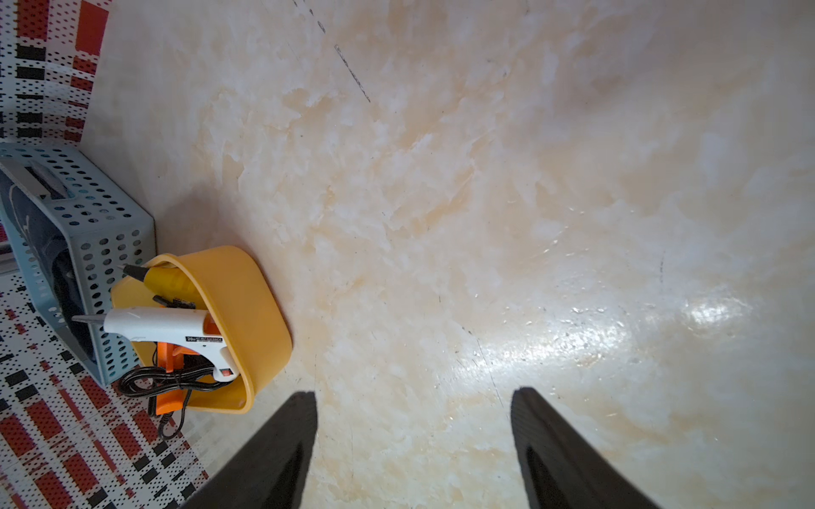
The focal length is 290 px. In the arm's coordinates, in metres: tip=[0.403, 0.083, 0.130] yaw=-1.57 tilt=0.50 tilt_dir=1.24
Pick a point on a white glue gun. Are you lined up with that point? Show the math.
White glue gun: at (176, 325)
Spot straight below the gripper: (491, 279)
Error right in the picture ≈ -0.274 m
Error up in the picture ≈ -0.070 m
Picture right, in the arm's axes = (cos(yaw), sin(yaw)) = (cos(-1.57), sin(-1.57)) = (0.001, -1.000)
Picture up, in the arm's axes = (-sin(yaw), cos(yaw)) = (1.000, 0.001)
Move = error right * picture right + error up * picture up = -0.274 * (0.001, -1.000) + (-0.070) * (1.000, 0.001) = (-0.070, 0.274) m
Goal = tip + move = (0.403, 0.083) + (-0.070, 0.274) = (0.333, 0.357) m
Distance to move = sqrt((-0.070)^2 + 0.274^2) = 0.283 m
Lined up (within 0.02 m)? 0.283 >= 0.02, so no
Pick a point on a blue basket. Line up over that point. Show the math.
Blue basket: at (106, 227)
Spot straight below the gripper: (491, 279)
Error right in the picture ≈ -0.433 m
Error up in the picture ≈ 0.001 m
Picture right, in the arm's axes = (cos(yaw), sin(yaw)) = (cos(-1.57), sin(-1.57)) = (0.001, -1.000)
Picture up, in the arm's axes = (-sin(yaw), cos(yaw)) = (1.000, 0.001)
Move = error right * picture right + error up * picture up = -0.433 * (0.001, -1.000) + 0.001 * (1.000, 0.001) = (0.001, 0.433) m
Goal = tip + move = (0.403, 0.083) + (0.001, 0.433) = (0.404, 0.516) m
Distance to move = sqrt(0.001^2 + 0.433^2) = 0.433 m
Lined up to begin with (within 0.02 m)? 0.433 >= 0.02, so no
